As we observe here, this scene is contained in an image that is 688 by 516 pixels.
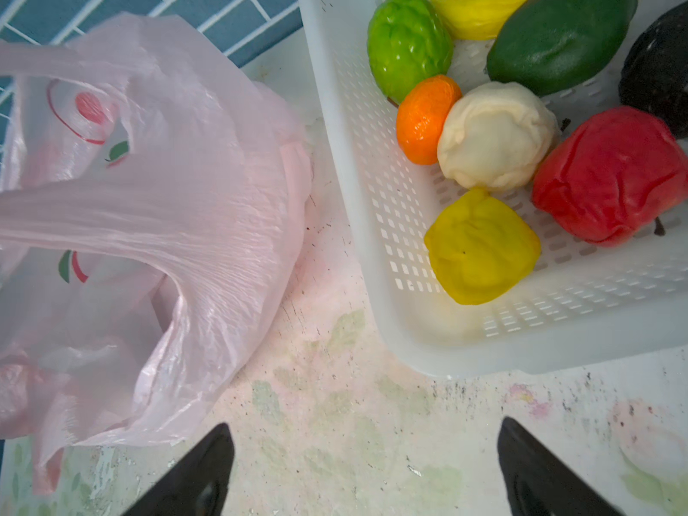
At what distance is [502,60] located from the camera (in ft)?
0.676

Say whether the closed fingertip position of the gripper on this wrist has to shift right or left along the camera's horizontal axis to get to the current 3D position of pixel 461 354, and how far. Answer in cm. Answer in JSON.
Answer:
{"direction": "right", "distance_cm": 5.1}

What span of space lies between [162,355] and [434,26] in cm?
29.5

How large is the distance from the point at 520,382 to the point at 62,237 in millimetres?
279

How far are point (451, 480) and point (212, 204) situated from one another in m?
0.251

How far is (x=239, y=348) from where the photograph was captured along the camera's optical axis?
0.725 ft

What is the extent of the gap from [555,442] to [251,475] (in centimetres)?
27.9

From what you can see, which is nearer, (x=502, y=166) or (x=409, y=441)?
(x=502, y=166)

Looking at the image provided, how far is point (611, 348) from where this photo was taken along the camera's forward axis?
0.109m

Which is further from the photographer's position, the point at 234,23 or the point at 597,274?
the point at 234,23

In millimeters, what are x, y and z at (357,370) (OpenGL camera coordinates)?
(13, -97, -265)

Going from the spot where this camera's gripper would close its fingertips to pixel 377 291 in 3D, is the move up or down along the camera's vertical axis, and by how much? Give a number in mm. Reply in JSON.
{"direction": "up", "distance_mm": 36}

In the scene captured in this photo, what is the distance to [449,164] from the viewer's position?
7.97 inches

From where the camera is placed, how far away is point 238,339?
8.52 inches

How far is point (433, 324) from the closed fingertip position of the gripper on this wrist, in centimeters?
9.2

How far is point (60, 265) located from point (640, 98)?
46.5 cm

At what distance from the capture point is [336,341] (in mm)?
280

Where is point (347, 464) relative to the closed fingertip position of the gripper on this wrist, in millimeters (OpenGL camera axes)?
(-1, -117, -160)

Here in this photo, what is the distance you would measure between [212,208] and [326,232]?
14.1 centimetres

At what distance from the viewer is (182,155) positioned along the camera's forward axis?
0.583 feet

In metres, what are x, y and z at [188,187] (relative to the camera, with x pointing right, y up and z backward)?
(-0.090, 0.038, -0.178)

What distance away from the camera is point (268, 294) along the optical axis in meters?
0.221

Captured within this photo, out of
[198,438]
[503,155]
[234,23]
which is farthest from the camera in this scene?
[234,23]

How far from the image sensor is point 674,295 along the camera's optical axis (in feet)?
0.353

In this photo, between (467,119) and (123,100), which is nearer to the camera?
(123,100)

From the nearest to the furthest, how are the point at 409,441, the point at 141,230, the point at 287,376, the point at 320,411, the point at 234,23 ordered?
the point at 141,230 → the point at 409,441 → the point at 320,411 → the point at 287,376 → the point at 234,23

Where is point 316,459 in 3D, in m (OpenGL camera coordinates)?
(-0.025, -0.175, -0.267)
